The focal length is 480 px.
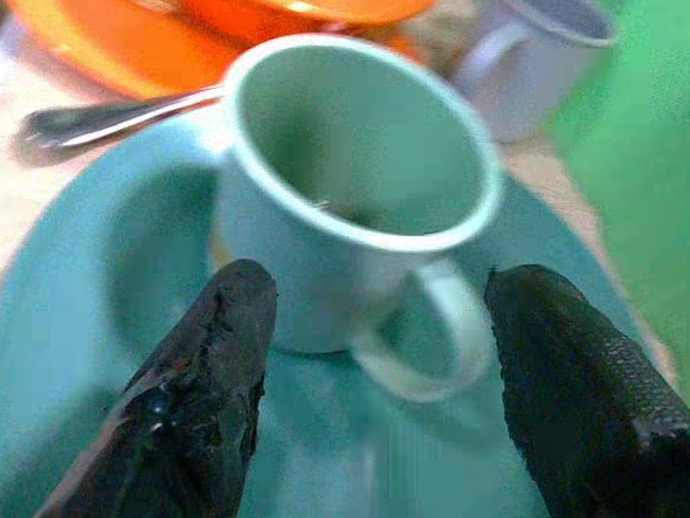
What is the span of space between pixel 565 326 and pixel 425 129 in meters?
0.101

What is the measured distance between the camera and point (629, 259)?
0.787ft

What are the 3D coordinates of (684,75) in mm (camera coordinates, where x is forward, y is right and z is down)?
(222, 163, -88)

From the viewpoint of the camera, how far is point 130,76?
20.5cm

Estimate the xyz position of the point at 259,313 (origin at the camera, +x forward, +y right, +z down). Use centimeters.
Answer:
(8.5, -1.5, 1.0)

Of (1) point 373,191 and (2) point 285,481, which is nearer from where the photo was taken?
(2) point 285,481

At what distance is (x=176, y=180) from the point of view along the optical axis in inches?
6.77

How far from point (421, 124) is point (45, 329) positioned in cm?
12.8

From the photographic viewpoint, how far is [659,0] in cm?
23.8

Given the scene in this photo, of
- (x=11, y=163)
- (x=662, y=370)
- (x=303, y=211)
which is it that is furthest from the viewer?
(x=662, y=370)

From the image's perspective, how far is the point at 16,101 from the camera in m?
0.194

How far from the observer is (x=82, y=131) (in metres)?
0.183

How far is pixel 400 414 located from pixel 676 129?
192 millimetres

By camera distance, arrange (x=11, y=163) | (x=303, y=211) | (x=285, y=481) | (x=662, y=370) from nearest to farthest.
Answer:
(x=303, y=211) → (x=285, y=481) → (x=11, y=163) → (x=662, y=370)

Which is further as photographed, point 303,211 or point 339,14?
point 339,14

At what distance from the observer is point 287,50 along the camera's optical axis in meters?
0.139

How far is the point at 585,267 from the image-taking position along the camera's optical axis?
0.202m

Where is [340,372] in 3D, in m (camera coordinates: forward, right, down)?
(0.167, -0.001, 0.040)

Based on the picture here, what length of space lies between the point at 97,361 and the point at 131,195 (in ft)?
0.187

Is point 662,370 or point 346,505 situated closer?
point 346,505

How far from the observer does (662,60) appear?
0.233m

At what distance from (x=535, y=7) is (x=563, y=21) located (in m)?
0.020

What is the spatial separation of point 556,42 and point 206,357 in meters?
0.241
